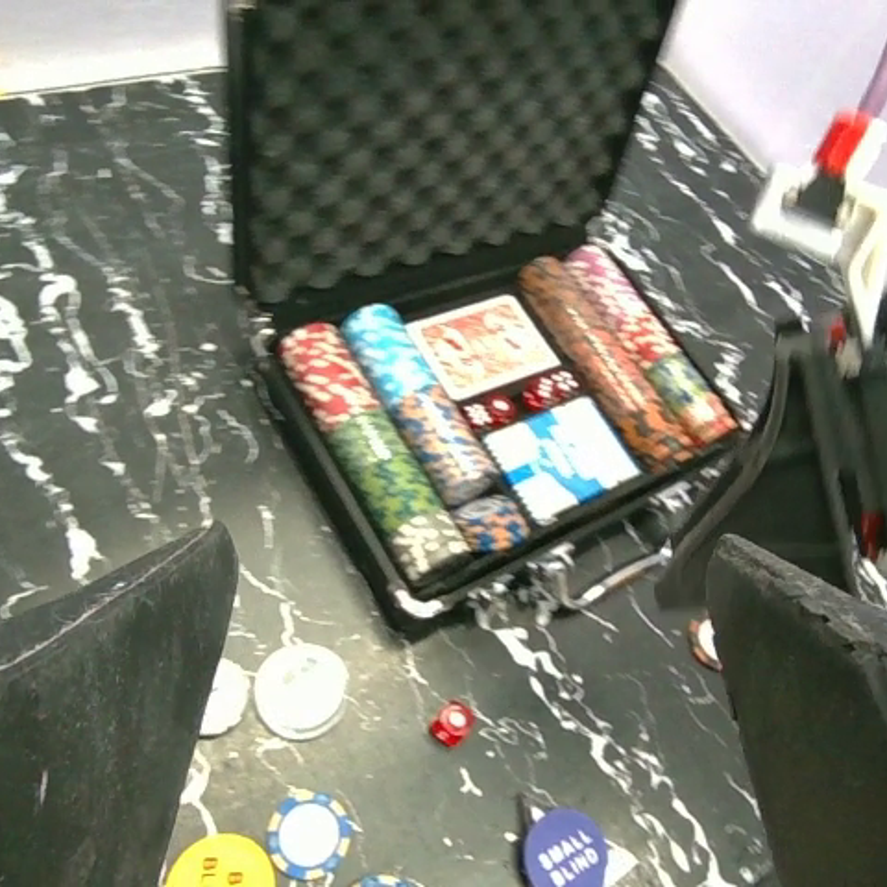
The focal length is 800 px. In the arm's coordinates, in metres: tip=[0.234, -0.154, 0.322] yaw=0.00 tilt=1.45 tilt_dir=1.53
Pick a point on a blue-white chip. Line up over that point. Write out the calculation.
Blue-white chip: pixel (309, 823)
Going straight down, the gripper lands at: (282, 802)
Gap right in the picture ≈ 0.015 m
Gap up in the picture ≈ -0.009 m
Picture right, in the arm's axes = (cos(yaw), sin(yaw)) = (cos(0.00), sin(0.00)) = (1.000, 0.000)
Picture up, in the arm's axes = (-sin(yaw), cos(yaw)) = (0.000, 1.000)
Move = gap right × picture right + gap up × picture up = 0.015 × (1.000, 0.000) + (-0.009) × (0.000, 1.000) = (0.015, -0.009) m
Goal = tip + move = (0.234, -0.154) + (0.015, -0.009) = (0.249, -0.163) m
Length of the move = √(0.015² + (-0.009)²) = 0.017 m
Lined up before the move (within 0.02 m)? 0.017 < 0.02, so yes
